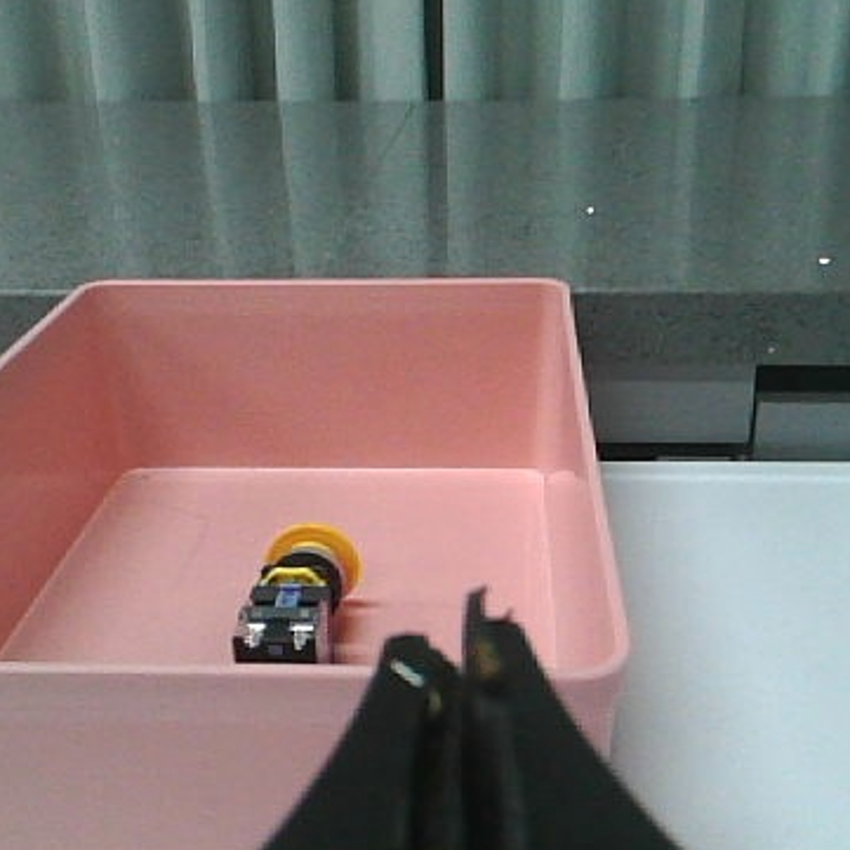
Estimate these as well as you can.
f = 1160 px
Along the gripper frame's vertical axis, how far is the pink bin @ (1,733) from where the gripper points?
11.1 cm down
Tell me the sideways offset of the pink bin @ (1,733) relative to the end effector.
11.4 cm left
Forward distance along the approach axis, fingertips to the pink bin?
14.7 cm
